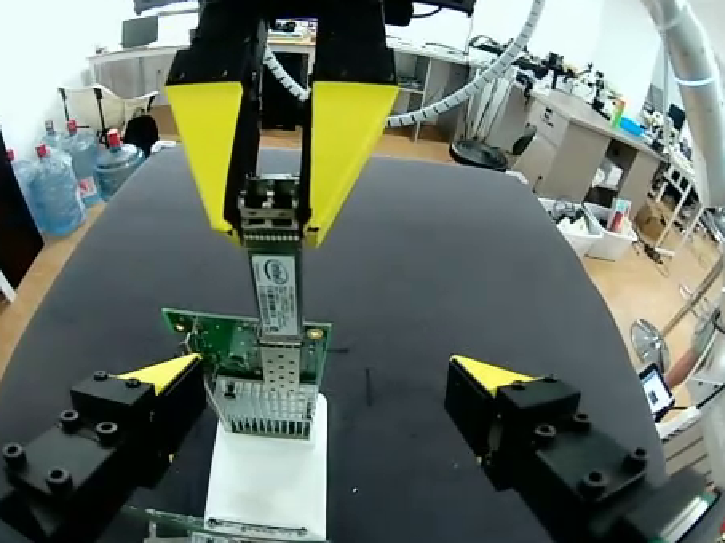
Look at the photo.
Tell which is farther away: the module at (273, 286) or pixel (591, 80).
A) pixel (591, 80) B) the module at (273, 286)
=> A)
